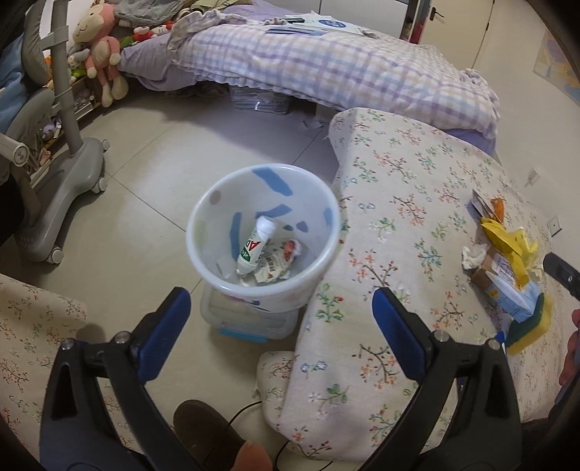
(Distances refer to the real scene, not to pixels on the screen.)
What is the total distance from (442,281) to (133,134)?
1.189 m

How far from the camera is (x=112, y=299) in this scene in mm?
456

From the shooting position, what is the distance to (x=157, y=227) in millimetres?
580

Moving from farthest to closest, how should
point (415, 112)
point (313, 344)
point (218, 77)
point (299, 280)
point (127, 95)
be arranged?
point (127, 95), point (218, 77), point (415, 112), point (299, 280), point (313, 344)

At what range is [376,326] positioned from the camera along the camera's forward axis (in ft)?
0.619

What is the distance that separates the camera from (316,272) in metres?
0.215

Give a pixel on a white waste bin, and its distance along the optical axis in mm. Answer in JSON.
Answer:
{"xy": [203, 232], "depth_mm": 283}

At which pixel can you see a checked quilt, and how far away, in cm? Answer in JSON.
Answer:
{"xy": [326, 69], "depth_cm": 47.7}

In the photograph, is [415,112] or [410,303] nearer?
[410,303]

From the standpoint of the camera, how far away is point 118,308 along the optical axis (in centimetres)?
44.6

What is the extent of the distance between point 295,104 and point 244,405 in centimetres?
117.9

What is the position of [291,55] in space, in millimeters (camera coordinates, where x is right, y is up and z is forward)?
(28, 487, 488)

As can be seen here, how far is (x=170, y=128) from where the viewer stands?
2.726 ft

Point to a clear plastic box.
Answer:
(247, 322)

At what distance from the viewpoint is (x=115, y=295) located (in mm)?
462

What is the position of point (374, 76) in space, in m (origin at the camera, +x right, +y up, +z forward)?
(0.238, 0.391, 0.436)

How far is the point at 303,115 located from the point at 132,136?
81.4cm

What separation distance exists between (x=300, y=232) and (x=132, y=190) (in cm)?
62.1

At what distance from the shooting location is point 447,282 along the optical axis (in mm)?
213

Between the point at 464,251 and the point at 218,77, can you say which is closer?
the point at 464,251
